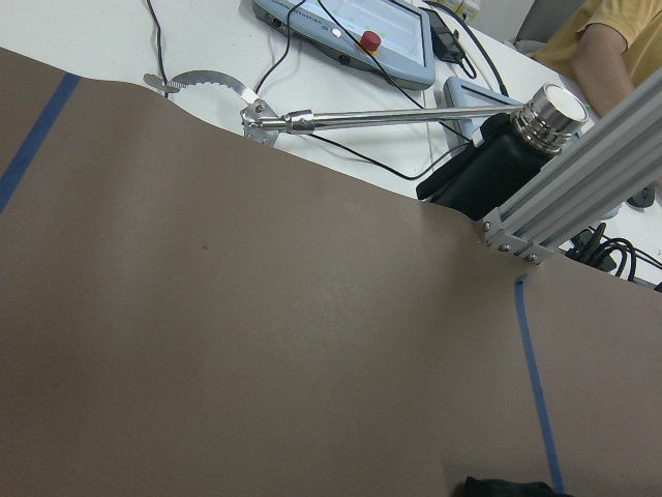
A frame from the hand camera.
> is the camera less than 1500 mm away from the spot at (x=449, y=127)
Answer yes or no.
Yes
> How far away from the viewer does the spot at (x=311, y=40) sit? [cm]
About 68.8 cm
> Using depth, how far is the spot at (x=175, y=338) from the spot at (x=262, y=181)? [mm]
About 146 mm
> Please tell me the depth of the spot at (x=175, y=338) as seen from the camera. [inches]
About 11.1 in
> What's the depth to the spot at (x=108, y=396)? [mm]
About 249 mm
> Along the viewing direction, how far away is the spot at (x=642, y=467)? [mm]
About 387 mm
